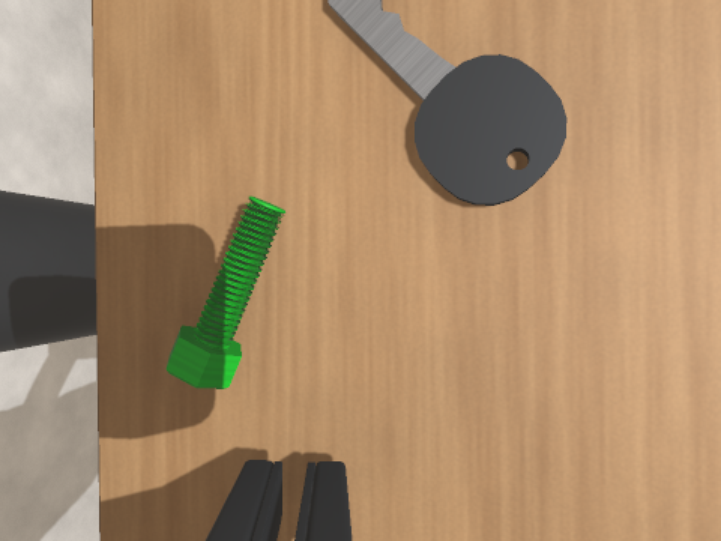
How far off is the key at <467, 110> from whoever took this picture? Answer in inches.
The key at <467, 110> sits about 3.8 in away.
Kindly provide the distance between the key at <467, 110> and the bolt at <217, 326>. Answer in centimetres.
Looks like 6.3 cm.
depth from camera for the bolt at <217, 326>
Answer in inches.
Depth: 4.0 in.
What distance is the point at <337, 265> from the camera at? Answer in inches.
It's 4.2 in away.
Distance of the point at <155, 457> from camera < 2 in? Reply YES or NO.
NO
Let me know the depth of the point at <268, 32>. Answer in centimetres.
I'd estimate 10.8 cm.
